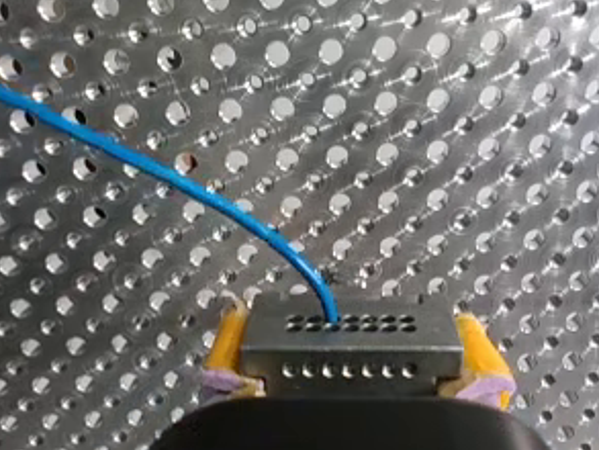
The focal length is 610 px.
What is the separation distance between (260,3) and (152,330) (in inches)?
5.72

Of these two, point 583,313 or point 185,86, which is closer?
point 185,86

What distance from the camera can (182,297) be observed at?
0.887 ft

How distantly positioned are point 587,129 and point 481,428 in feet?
0.615

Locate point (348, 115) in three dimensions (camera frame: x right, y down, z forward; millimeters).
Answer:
(19, -43, 240)

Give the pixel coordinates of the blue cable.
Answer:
[162, 176]

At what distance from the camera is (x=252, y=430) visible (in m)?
0.084

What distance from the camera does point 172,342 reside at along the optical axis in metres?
0.280

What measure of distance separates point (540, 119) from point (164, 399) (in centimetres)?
20.5

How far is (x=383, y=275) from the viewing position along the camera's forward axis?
26.2 centimetres

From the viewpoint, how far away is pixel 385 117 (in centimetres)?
23.9

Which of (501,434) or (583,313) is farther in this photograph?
(583,313)

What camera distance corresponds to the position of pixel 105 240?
0.263 m

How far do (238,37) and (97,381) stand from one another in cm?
16.6

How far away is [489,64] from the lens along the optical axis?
0.230 meters

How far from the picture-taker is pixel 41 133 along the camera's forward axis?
0.818 ft

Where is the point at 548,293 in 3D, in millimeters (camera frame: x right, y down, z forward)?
(108, 30, 260)

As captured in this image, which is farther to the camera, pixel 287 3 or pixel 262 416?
pixel 287 3

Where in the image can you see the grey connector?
[352, 332]
